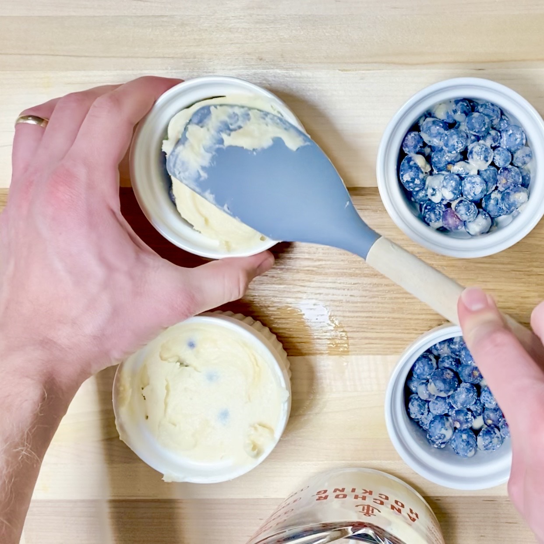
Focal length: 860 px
23 centimeters — is the gold wedding ring at (x=32, y=120) closer than that to the camera?

No

How far into the scene is the white bowl of blueberries at (x=447, y=415), counting from the camera?

45.7 centimeters

Estimate depth: the pale yellow batter at (x=204, y=395).

46.9 centimeters

What distance separates the pale yellow batter at (x=204, y=395) from the blueberry at (x=414, y=172)?

16.4 centimeters

What is the depth value of the blueberry at (x=414, y=172)?

42.5 centimeters

I'd like to know the distance between the white ceramic ramekin at (x=156, y=160) and the gold wedding ring at (x=32, y=120).

6.6 centimeters

